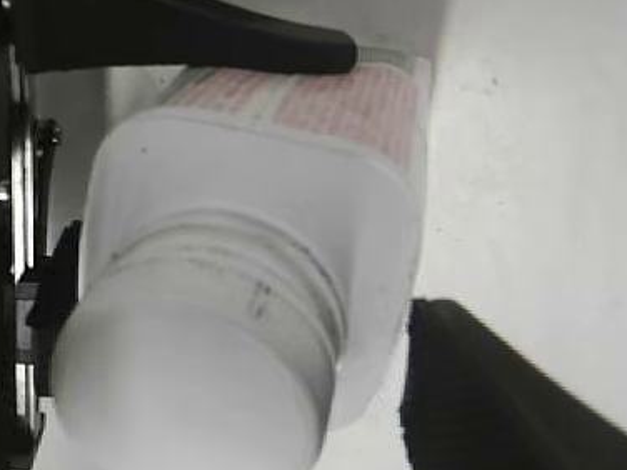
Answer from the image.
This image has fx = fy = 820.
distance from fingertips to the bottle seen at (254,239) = 2.1 centimetres.
